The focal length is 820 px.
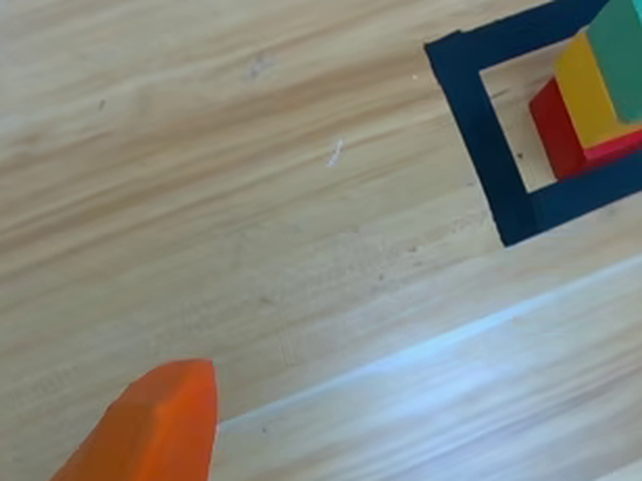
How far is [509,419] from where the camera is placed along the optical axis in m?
0.369

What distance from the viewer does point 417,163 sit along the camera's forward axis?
38.7 cm

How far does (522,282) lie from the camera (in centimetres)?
38.0

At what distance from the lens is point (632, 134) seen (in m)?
0.341

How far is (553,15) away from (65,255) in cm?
25.3

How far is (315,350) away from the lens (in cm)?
37.1

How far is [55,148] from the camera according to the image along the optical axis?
38.2 centimetres

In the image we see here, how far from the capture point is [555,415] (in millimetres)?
370

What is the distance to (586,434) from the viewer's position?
0.369 meters

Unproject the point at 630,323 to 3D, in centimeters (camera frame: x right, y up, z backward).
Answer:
(14.8, -4.0, -37.8)

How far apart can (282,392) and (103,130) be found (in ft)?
0.464

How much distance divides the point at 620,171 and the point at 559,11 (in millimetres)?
83

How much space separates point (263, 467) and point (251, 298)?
7.6 centimetres

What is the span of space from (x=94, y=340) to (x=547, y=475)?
0.701 feet

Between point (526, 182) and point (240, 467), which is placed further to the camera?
point (526, 182)

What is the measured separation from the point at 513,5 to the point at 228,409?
0.234 metres

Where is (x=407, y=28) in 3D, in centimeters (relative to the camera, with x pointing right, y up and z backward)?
(4.2, 9.9, -39.7)

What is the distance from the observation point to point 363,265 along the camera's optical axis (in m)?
0.378

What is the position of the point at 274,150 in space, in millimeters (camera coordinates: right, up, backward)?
(-20, 40, -385)
